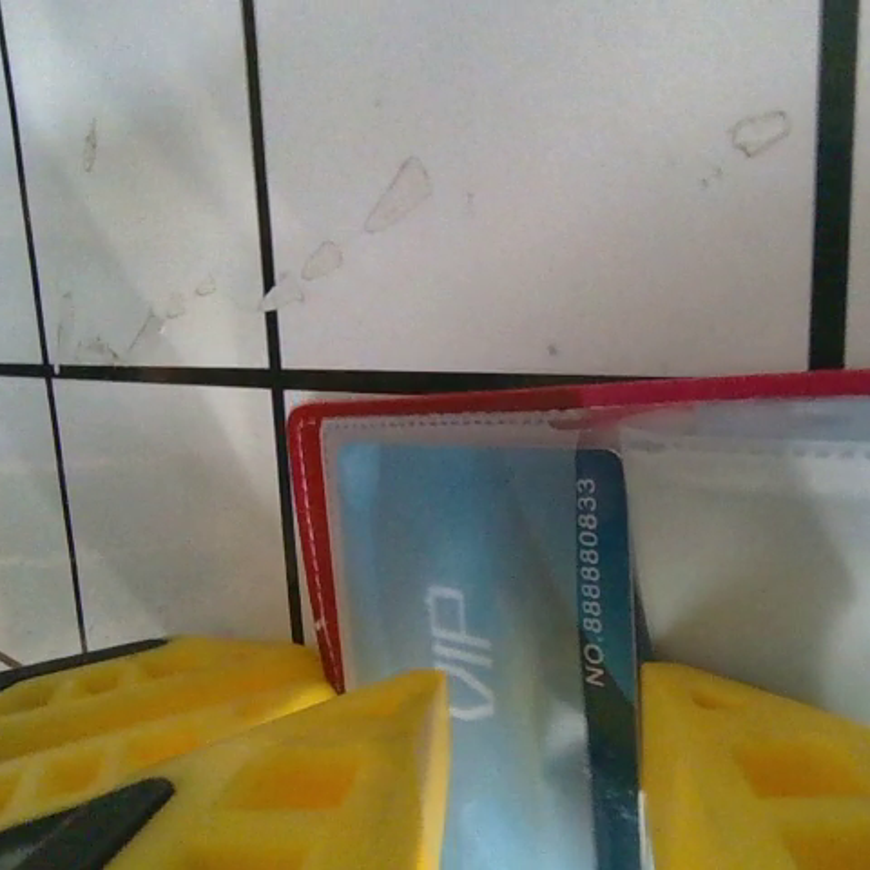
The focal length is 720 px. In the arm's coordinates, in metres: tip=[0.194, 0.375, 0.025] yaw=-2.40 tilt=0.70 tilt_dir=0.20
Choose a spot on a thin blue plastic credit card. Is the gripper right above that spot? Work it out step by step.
Thin blue plastic credit card: at (483, 570)
Spot straight below the gripper: (558, 694)
Gap right in the image ≈ -0.012 m
Gap up in the image ≈ 0.016 m
Image right, in the arm's axes = (cos(yaw), sin(yaw)) = (cos(-2.40), sin(-2.40)) = (-0.737, -0.675)
Image up, in the arm's axes = (-sin(yaw), cos(yaw)) = (0.675, -0.737)
Move = gap right × image right + gap up × image up = -0.012 × (-0.737, -0.675) + 0.016 × (0.675, -0.737) = (0.020, -0.004) m
Goal = tip + move = (0.194, 0.375) + (0.020, -0.004) = (0.214, 0.371) m
Distance to move = √(0.020² + (-0.004)²) = 0.02040 m
Lined up (within 0.02 m)? 0.02040 ≥ 0.02, so no
